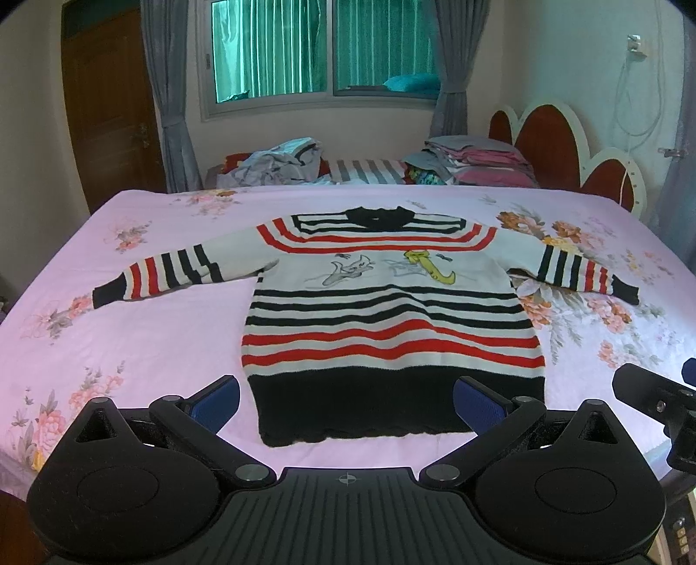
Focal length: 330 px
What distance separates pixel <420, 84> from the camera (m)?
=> 1.978 m.
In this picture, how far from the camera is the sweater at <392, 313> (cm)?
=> 43.7 cm.
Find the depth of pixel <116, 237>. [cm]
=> 64.0 cm.
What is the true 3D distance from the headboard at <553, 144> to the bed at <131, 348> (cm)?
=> 189.2 cm.
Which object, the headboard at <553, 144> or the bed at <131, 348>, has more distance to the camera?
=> The headboard.
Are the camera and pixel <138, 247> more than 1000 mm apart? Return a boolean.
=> False
